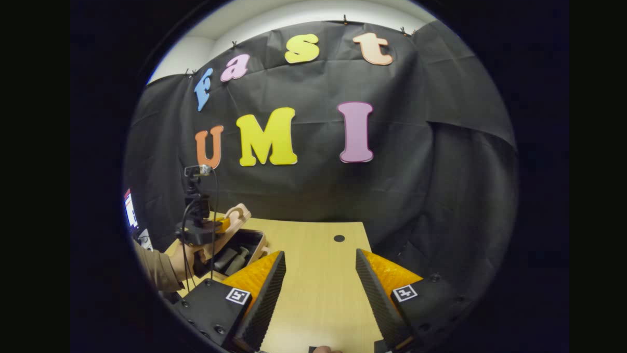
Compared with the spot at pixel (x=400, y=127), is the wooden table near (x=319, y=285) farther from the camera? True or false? false
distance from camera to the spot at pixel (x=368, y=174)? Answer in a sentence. Its depth is about 81.7 centimeters.
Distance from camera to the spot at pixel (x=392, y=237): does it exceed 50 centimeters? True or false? true
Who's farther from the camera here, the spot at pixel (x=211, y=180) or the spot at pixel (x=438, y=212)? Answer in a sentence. It would be the spot at pixel (x=211, y=180).
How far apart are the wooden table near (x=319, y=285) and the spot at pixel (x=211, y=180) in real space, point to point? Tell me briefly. Somewhere around 93.2 centimeters.
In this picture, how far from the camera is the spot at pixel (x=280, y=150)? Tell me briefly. Around 81.9 centimeters.
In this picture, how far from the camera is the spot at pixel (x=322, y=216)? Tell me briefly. Maybe 90.8 centimeters.
